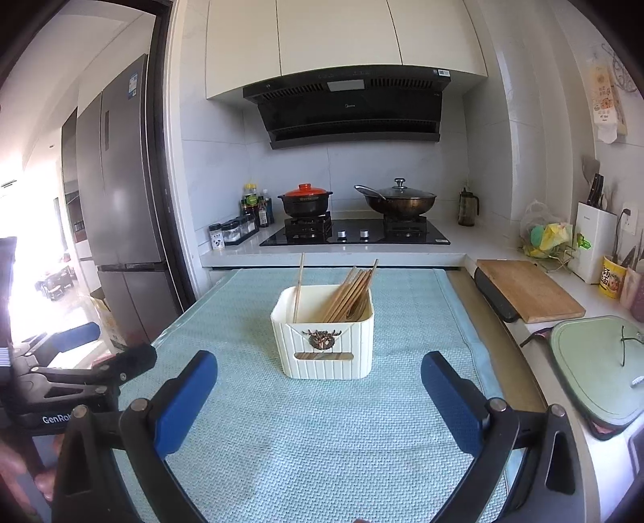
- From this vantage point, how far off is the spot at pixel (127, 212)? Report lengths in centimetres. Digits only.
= 89.1
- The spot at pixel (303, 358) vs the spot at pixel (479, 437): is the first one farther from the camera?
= Yes
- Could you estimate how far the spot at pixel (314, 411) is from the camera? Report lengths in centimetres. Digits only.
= 34.7
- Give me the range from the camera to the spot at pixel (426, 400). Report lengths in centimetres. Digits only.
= 33.9
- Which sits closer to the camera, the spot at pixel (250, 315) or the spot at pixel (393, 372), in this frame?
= spot at pixel (393, 372)
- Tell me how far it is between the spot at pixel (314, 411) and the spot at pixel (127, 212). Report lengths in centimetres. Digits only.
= 117.7
